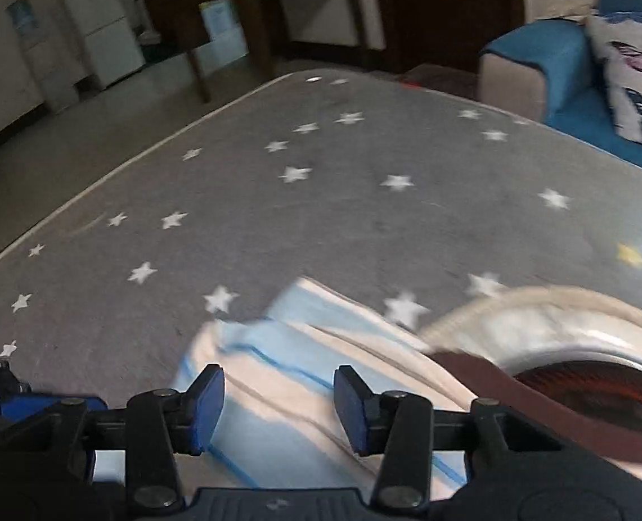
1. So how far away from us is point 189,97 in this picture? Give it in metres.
Approximately 2.62 m
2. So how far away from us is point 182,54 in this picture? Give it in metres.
Approximately 3.63 m
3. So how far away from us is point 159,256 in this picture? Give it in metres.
Approximately 0.34 m
